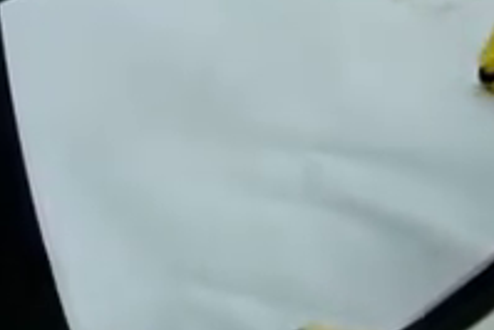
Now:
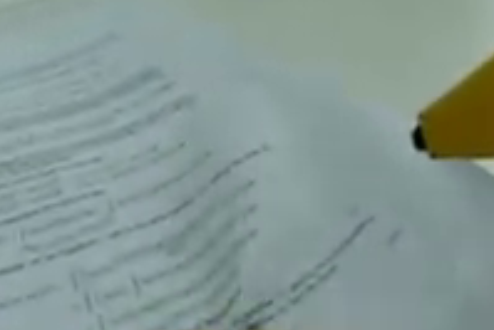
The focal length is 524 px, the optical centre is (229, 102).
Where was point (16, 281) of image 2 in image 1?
[483, 3]
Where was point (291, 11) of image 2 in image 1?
out of view
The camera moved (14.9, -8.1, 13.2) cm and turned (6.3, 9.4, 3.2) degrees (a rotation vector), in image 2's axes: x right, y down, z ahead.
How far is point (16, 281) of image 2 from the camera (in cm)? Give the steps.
Match in image 1: (483, 3)
Lens distortion: too large to triangulate
Depth ≈ 13.6 cm
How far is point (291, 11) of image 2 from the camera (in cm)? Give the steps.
Match in image 1: out of view, so can't triangulate
Depth ≈ 34.2 cm
